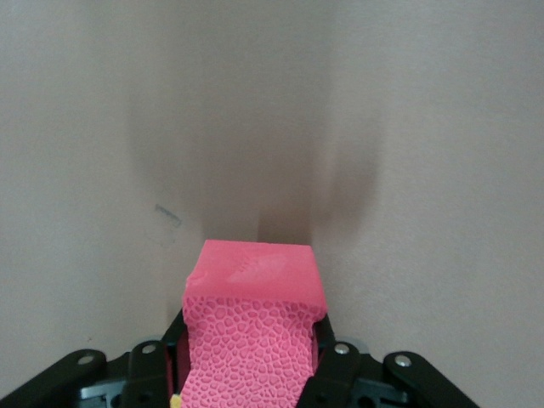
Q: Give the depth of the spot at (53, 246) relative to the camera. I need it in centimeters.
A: 23.1 centimeters
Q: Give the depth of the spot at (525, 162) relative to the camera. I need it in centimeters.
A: 16.9 centimeters
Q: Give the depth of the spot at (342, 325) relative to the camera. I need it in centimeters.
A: 20.5 centimeters
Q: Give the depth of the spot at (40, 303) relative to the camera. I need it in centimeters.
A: 24.3 centimeters
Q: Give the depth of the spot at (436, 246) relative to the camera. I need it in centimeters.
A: 18.6 centimeters
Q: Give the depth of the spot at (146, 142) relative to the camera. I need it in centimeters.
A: 20.3 centimeters
